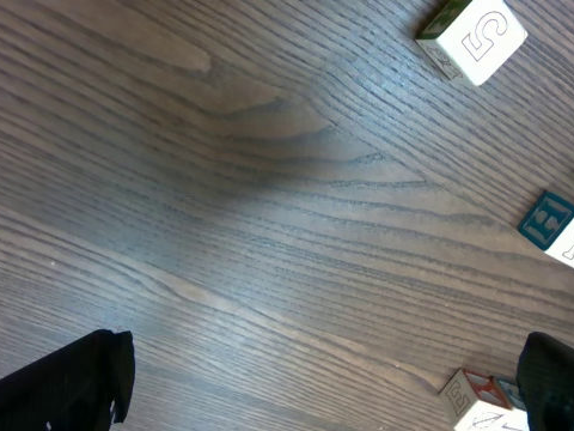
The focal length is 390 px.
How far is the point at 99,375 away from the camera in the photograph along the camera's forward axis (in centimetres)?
8.6

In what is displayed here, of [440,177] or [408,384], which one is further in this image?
[408,384]

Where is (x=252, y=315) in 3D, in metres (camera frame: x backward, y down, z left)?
(-0.251, 0.064, 0.022)

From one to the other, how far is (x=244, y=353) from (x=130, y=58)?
18.9 centimetres

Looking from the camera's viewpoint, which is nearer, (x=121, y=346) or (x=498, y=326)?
(x=121, y=346)

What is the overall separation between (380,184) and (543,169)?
9.8 cm

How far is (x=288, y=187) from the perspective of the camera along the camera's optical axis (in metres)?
0.22

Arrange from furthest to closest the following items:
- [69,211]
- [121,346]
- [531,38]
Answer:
[69,211]
[531,38]
[121,346]

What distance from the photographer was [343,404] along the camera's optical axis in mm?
287

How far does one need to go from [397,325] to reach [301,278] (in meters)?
0.08

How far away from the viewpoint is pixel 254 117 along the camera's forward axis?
0.20 metres

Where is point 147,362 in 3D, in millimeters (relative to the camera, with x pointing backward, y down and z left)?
(-262, 97, 92)

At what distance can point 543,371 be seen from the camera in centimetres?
8.0

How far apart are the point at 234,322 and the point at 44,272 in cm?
11.4

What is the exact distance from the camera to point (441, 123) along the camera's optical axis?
0.21 meters

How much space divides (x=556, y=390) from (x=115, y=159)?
0.673 feet

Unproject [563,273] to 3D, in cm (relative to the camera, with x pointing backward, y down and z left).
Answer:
(-25.0, 3.9, -18.7)

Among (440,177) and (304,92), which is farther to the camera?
(440,177)

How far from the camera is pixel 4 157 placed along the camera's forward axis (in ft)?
0.67

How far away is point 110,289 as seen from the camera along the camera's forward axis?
0.24m

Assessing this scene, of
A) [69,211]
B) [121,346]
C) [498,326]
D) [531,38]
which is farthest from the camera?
[498,326]

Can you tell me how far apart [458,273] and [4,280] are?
0.28 metres

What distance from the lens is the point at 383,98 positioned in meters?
0.20
